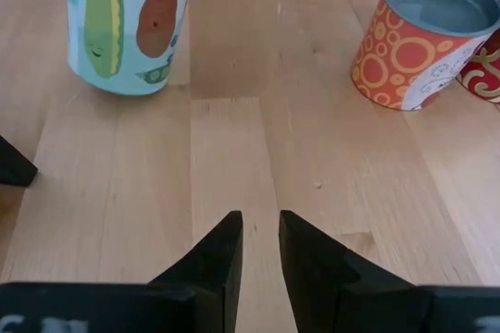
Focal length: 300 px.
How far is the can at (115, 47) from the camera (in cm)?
16.5
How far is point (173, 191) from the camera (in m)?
0.167
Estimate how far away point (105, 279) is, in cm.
14.3
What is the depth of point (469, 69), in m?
0.203
